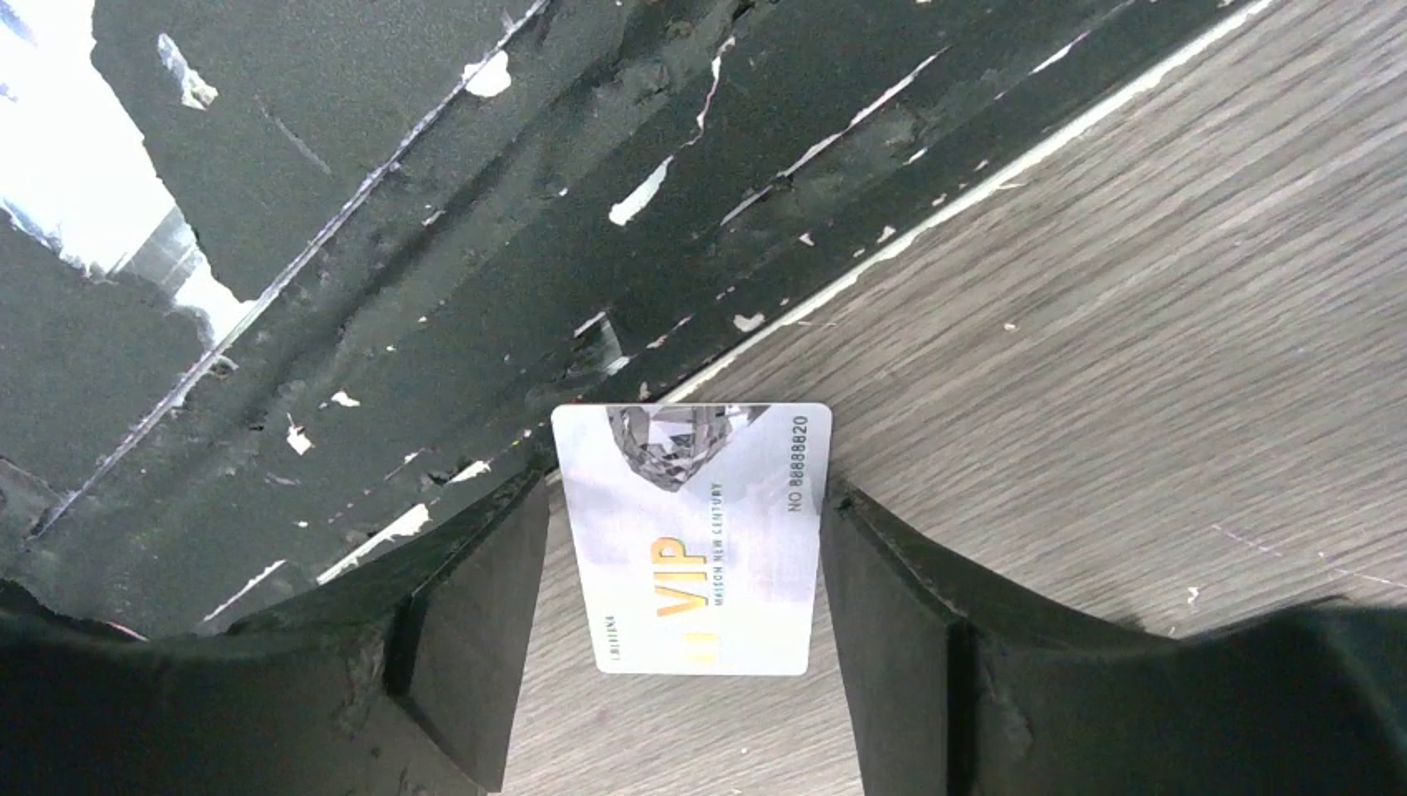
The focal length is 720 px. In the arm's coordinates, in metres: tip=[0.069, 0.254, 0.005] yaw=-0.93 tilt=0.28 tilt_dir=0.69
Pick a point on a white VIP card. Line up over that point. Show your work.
White VIP card: at (691, 476)
Spot straight below the gripper: (680, 491)
Gap right in the image ~ 0.003 m
Gap up in the image ~ 0.004 m
Image right, in the arm's axes = (cos(yaw), sin(yaw)) = (cos(-0.93), sin(-0.93)) = (0.598, -0.802)
Image up, in the arm's axes = (-sin(yaw), cos(yaw)) = (0.802, 0.598)
Move = gap right * image right + gap up * image up = 0.003 * (0.598, -0.802) + 0.004 * (0.802, 0.598) = (0.005, 0.000) m
Target = tip + move = (0.069, 0.254) + (0.005, 0.000) = (0.074, 0.254) m
Length of the move = sqrt(0.005**2 + 0.000**2) = 0.005 m
Lined up already (within 0.02 m)? 0.005 < 0.02, so yes
